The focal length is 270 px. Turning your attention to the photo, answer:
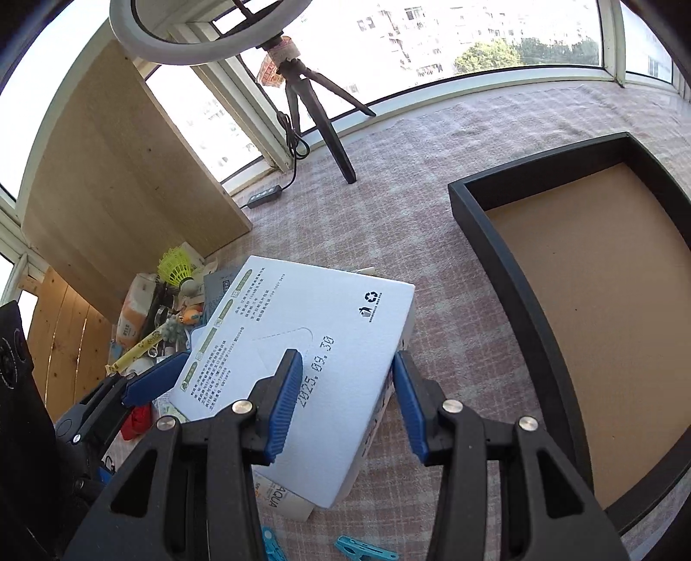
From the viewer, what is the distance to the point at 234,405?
0.073 metres

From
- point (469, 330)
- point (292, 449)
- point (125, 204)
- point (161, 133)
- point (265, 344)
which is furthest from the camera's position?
point (125, 204)

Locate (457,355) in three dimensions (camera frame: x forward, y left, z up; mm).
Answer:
(198, -90, -56)

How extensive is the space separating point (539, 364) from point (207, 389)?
210mm

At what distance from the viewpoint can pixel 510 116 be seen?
29.0cm

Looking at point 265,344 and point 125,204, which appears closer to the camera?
point 265,344

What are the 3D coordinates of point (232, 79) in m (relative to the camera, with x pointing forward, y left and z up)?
(0.275, 0.168, 0.306)

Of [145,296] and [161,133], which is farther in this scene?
[145,296]

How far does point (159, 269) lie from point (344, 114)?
404mm

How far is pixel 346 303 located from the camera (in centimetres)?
13.3

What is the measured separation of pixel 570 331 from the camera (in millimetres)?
161

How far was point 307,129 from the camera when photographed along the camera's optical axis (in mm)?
416

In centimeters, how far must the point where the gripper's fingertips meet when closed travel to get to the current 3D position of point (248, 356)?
5.2

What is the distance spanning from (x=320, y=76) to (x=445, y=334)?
0.345 m

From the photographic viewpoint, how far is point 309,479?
0.298 feet

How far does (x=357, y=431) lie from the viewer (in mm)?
99

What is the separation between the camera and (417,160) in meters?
0.314

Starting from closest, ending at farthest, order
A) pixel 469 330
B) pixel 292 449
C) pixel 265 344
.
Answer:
pixel 292 449 → pixel 265 344 → pixel 469 330

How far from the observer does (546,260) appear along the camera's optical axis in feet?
0.636

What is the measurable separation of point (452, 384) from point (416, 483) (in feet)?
0.284

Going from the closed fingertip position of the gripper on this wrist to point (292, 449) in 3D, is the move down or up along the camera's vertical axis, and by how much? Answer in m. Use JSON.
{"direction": "down", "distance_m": 0.035}

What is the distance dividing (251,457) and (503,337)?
0.657ft

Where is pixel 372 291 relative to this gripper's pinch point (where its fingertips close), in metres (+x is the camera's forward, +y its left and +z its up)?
(0.004, -0.012, 0.035)

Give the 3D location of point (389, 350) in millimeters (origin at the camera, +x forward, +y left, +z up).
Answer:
(115, -19, -28)

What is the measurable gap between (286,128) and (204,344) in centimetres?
29.4

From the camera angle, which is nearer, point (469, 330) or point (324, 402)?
point (324, 402)

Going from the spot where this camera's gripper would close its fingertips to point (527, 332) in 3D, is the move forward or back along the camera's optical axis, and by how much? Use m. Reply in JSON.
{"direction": "forward", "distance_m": 0.025}
